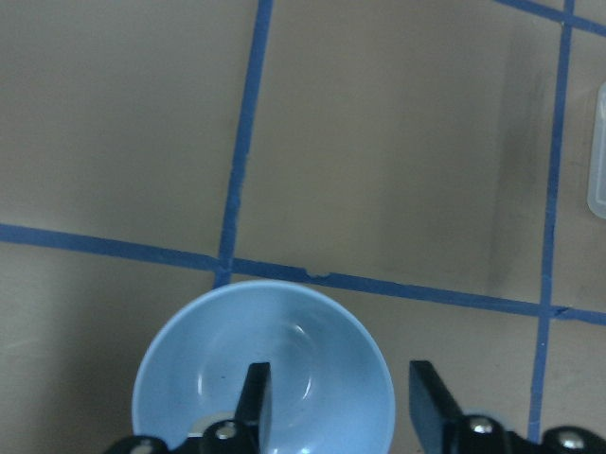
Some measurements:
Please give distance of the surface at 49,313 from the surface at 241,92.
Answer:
The surface at 49,313 and the surface at 241,92 are 0.165 m apart.
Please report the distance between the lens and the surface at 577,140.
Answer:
The camera's distance to the surface at 577,140 comes out to 0.324 m.
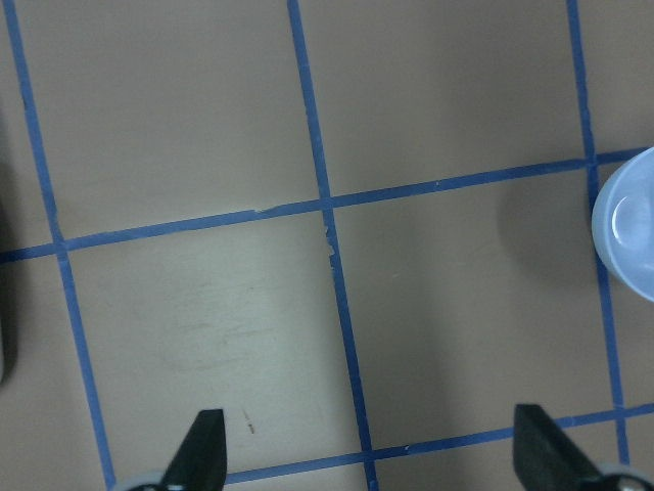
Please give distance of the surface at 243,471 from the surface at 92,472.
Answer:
The surface at 243,471 and the surface at 92,472 are 0.144 m apart.
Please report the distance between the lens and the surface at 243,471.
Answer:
The camera's distance to the surface at 243,471 comes out to 0.453 m.
